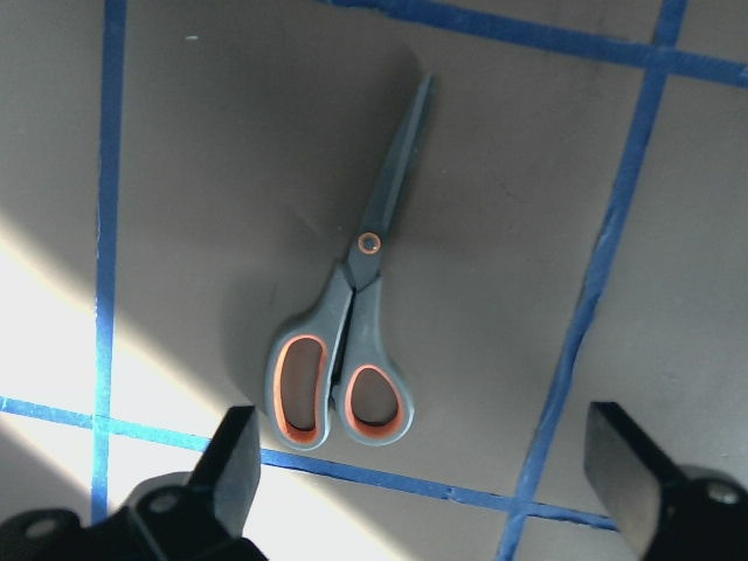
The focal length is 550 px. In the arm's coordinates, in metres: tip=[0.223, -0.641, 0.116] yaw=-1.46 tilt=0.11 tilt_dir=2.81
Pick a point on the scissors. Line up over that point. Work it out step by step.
Scissors: pixel (329, 353)
Going straight down, the gripper lands at: (422, 287)
Gap right in the picture ≈ -0.046 m
Gap up in the picture ≈ -0.031 m
Picture right, in the arm's axes = (cos(yaw), sin(yaw)) = (cos(-1.46), sin(-1.46)) = (0.111, -0.994)
Picture up, in the arm's axes = (-sin(yaw), cos(yaw)) = (0.994, 0.111)
Move = gap right × picture right + gap up × picture up = -0.046 × (0.111, -0.994) + (-0.031) × (0.994, 0.111) = (-0.036, 0.042) m
Target = tip + move = (0.223, -0.641) + (-0.036, 0.042) = (0.187, -0.599) m
Length of the move = √((-0.036)² + 0.042²) = 0.055 m
Lined up before moving (within 0.02 m)? 0.055 ≥ 0.02, so no
